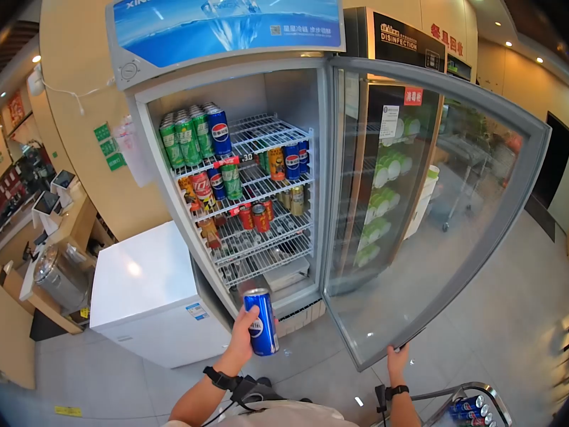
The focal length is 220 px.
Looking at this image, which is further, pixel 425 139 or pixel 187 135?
pixel 425 139

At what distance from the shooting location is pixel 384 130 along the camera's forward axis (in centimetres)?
65.1

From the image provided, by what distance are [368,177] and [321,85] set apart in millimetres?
527

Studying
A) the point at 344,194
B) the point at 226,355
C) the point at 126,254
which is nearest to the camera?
the point at 226,355

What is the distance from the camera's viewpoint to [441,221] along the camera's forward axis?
6.104 ft

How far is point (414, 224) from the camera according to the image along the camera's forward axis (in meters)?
1.747

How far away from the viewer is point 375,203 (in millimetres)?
1123

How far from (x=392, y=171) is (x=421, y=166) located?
180mm

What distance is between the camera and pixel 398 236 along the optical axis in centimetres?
129.9

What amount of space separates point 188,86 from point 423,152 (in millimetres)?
1045

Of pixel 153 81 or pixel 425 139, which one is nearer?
pixel 153 81

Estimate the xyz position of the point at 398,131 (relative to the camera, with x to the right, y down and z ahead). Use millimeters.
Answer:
(539, -397, 887)

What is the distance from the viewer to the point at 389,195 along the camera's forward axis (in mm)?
1123

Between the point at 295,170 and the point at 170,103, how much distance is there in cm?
63.7

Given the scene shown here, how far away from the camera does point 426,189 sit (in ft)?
5.000

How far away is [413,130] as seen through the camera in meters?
0.877

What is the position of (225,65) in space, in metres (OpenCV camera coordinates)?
(-0.135, -0.351, 0.414)

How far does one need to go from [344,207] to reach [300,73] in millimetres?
535

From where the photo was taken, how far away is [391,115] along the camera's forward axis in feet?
2.049

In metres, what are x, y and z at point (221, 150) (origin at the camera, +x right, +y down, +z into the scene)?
(-0.199, -0.201, 0.652)

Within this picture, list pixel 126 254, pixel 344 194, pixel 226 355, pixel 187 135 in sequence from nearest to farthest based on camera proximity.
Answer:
pixel 226 355 < pixel 187 135 < pixel 344 194 < pixel 126 254

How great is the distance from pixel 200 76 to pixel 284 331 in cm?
141.9

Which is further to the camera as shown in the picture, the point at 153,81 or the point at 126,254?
the point at 126,254
